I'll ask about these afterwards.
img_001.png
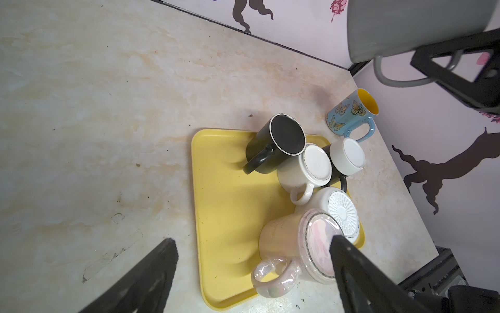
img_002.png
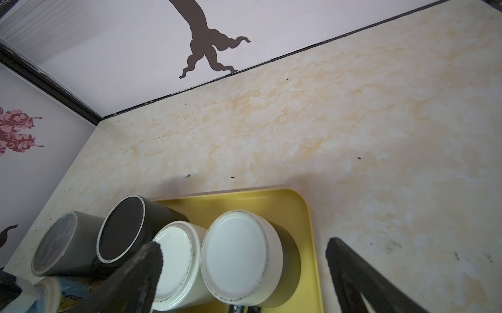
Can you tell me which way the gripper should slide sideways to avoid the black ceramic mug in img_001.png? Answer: left
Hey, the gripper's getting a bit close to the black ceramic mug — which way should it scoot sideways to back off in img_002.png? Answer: right
